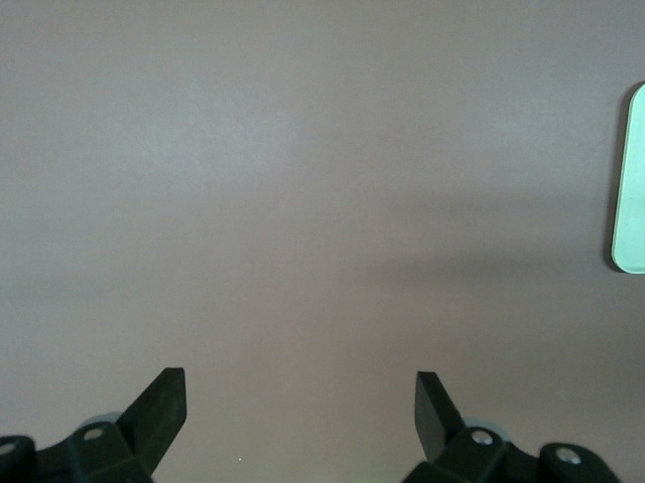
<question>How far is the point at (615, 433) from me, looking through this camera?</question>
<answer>~617 millimeters</answer>
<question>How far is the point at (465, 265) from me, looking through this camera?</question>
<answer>~575 millimeters</answer>
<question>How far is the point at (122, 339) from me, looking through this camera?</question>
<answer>~616 millimeters</answer>
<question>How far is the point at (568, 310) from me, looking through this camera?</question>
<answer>~583 millimeters</answer>
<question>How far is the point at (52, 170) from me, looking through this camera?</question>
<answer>~569 millimeters</answer>
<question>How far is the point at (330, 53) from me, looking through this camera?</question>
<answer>~528 millimeters</answer>
